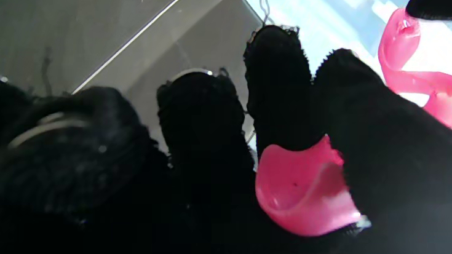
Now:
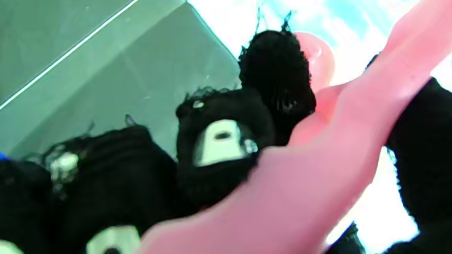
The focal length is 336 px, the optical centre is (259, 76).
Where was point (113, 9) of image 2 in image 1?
[166, 0]
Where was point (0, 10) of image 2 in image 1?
[65, 6]
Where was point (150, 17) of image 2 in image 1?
[201, 7]
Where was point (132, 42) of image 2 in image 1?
[185, 32]
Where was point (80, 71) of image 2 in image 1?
[138, 61]
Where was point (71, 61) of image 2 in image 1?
[130, 53]
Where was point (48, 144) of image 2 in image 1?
hidden
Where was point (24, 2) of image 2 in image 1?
out of view
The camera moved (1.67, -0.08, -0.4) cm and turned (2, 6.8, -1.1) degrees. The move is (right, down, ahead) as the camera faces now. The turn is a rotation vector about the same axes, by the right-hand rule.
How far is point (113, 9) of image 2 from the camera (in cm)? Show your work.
Match in image 1: (166, 0)
Lens distortion: small
With the camera's turn undone = (166, 0) rotated by (-2, -6.8, 1.1) degrees = (124, 7)
Shift in x = 124 − 113 = 11 px
Pixels from centre = 124 − 259 = -135 px
Depth = (focal length × move right − pixels from centre × move ahead) ÷ shift = (336 × 1.67 − (-135) × (-0.4)) ÷ 11 = (561.12 − 54) ÷ 11 = 507.12 ÷ 11 = 46.1 cm
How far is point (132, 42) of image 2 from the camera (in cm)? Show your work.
Match in image 1: (185, 32)
Lens distortion: small
With the camera's turn undone = (185, 32) rotated by (-2, -6.8, 1.1) degrees = (143, 41)
Shift in x = 143 − 132 = 11 px
Pixels from centre = 143 − 259 = -116 px
Depth = (focal length × move right − pixels from centre × move ahead) ÷ shift = (336 × 1.67 − (-116) × (-0.4)) ÷ 11 = (561.12 − 46.4) ÷ 11 = 514.72 ÷ 11 = 46.8 cm
